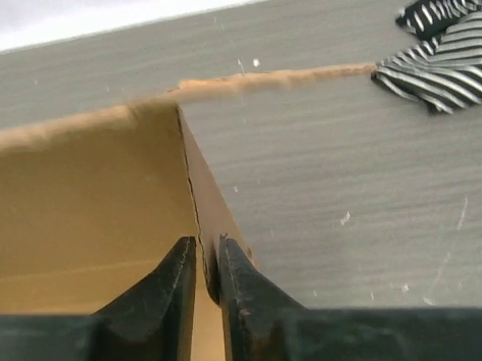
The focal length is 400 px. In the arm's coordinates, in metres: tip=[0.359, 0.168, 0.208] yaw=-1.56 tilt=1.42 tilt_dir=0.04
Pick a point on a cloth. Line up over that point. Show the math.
Cloth: at (477, 28)
Going straight down, the gripper lands at: (260, 344)
Offset right in the image ~ 0.221 m
Offset up in the image ~ 0.258 m
Image right, in the arm's axes = (cos(yaw), sin(yaw)) = (cos(-1.56), sin(-1.56)) = (0.011, -1.000)
Image up, in the arm's axes = (-sin(yaw), cos(yaw)) = (1.000, 0.011)
Move = offset right * image right + offset up * image up = 0.221 * (0.011, -1.000) + 0.258 * (1.000, 0.011) = (0.260, -0.218) m
New position = tip + move = (0.359, 0.168) + (0.260, -0.218) = (0.619, -0.050) m
Length of the move = sqrt(0.260**2 + (-0.218)**2) = 0.339 m
Lined up before the move (within 0.02 m)? 0.339 >= 0.02, so no
